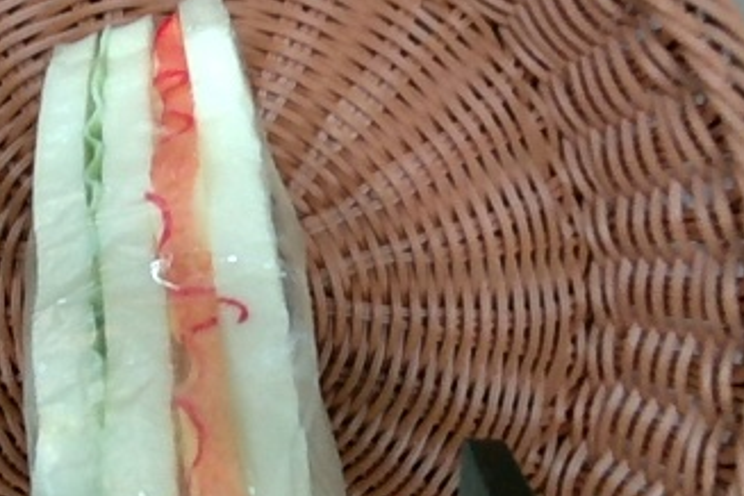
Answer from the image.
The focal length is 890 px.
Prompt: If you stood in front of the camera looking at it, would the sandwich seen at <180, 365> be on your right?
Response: Yes.

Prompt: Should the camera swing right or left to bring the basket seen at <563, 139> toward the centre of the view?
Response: Right.

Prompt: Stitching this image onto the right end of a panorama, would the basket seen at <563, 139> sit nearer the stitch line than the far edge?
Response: No.

